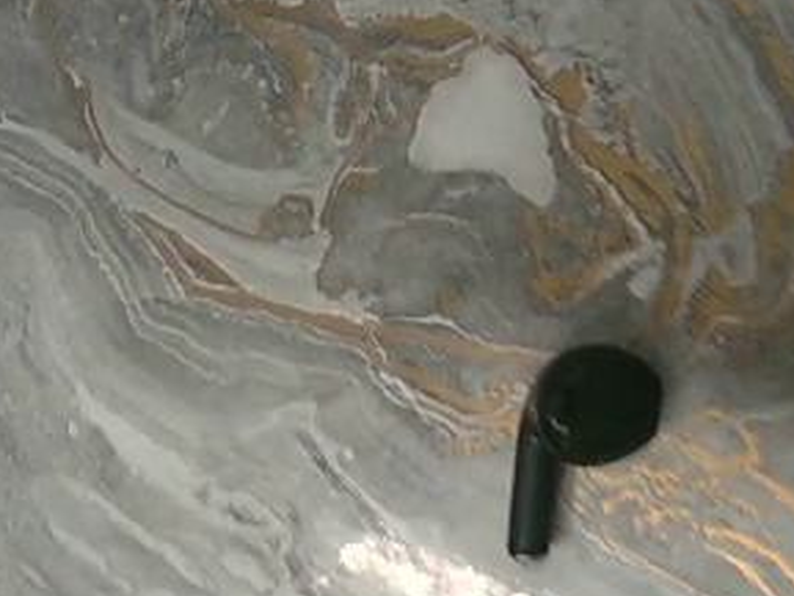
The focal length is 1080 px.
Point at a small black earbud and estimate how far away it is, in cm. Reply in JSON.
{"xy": [591, 409], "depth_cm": 13.3}
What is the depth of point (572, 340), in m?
0.142
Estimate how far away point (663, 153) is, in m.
0.133
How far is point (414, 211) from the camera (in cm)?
14.7
